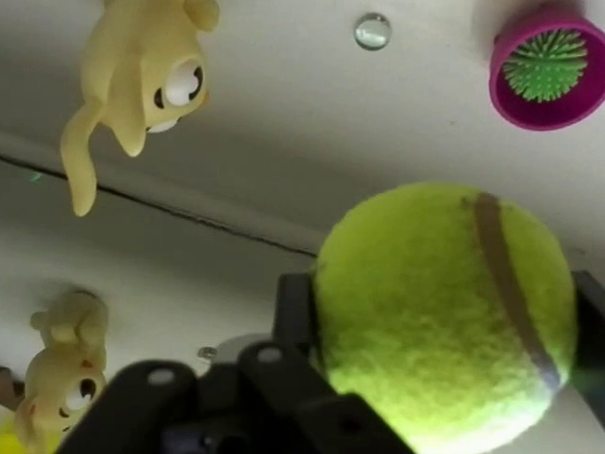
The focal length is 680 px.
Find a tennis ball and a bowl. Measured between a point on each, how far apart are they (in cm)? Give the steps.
Tennis ball: at (430, 337), depth ≈ 13.1 cm
Bowl: at (565, 114), depth ≈ 34.4 cm
Gap across the image ≈ 12.9 cm
Depth gap = 34.4 − 13.1 = 21.3 cm
Total distance = √(gap across the image² + depth gap²) = √(12.9² + 21.3²) = 24.9 cm
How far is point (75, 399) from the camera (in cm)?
45.9
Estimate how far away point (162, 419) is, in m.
0.105
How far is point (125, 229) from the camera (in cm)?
46.5
